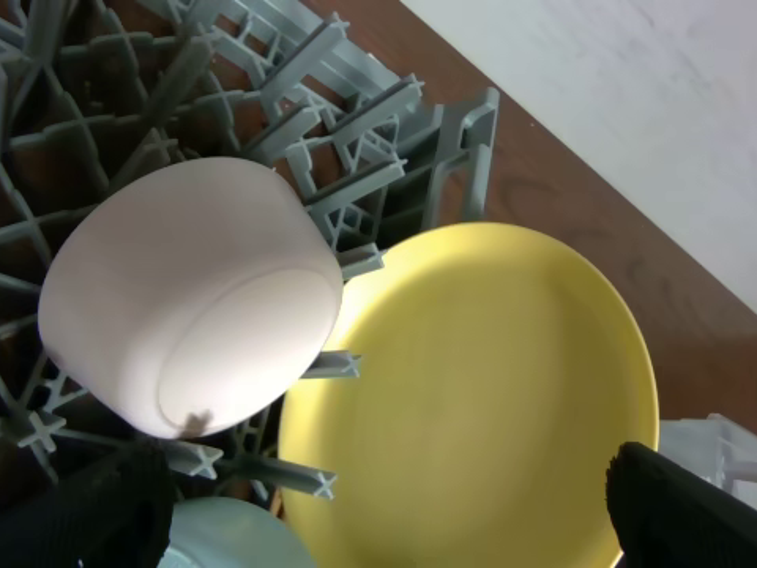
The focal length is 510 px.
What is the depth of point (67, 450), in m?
0.23
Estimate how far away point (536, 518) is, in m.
0.20
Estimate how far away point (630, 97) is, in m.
0.48
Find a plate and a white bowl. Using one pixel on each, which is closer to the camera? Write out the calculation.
Plate: pixel (497, 381), depth ≈ 24.5 cm
White bowl: pixel (182, 292), depth ≈ 16.3 cm
Compare the depths: 16.3 < 24.5
Closer: white bowl
